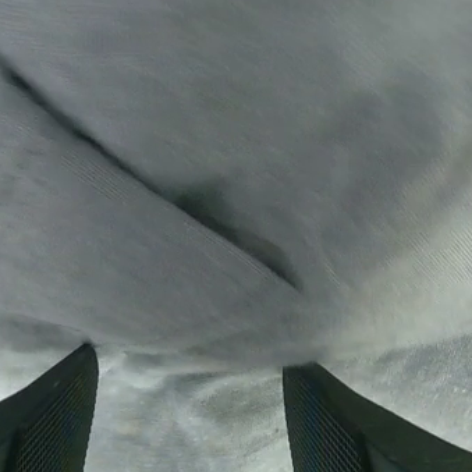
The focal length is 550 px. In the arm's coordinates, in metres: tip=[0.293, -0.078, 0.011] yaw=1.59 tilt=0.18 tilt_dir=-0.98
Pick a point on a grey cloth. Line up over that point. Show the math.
Grey cloth: at (231, 162)
Where the gripper would land: (189, 355)
Offset right in the picture ≈ 0.007 m
Offset up in the picture ≈ 0.066 m
Picture right, in the arm's axes = (cos(yaw), sin(yaw)) = (cos(1.59), sin(1.59)) = (-0.019, 1.000)
Picture up, in the arm's axes = (-sin(yaw), cos(yaw)) = (-1.000, -0.019)
Move = offset right · picture right + offset up · picture up = 0.007 · (-0.019, 1.000) + 0.066 · (-1.000, -0.019) = (-0.066, 0.006) m
Target = tip + move = (0.293, -0.078) + (-0.066, 0.006) = (0.227, -0.072) m
Length of the move = √((-0.066)² + 0.006²) = 0.066 m
Lined up before moving (within 0.02 m)? 0.066 ≥ 0.02, so no
